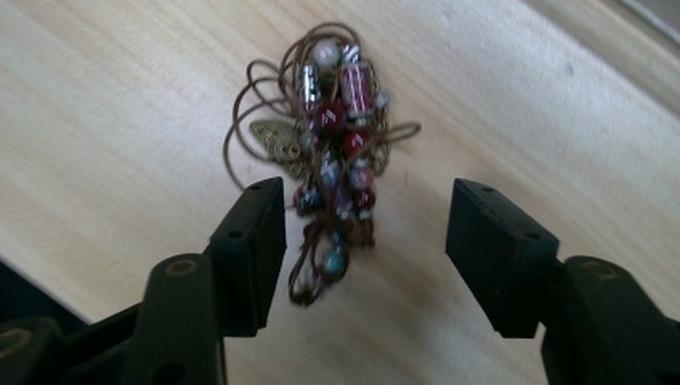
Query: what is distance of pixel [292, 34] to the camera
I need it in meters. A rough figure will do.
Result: Approx. 0.11 meters
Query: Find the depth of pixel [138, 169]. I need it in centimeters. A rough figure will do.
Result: Approx. 13 centimeters
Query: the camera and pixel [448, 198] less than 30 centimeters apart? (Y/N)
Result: Y
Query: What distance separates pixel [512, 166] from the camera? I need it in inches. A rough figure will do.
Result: Approx. 4 inches
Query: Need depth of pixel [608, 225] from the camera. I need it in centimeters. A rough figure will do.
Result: Approx. 11 centimeters
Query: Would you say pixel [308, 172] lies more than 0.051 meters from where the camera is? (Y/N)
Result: Y
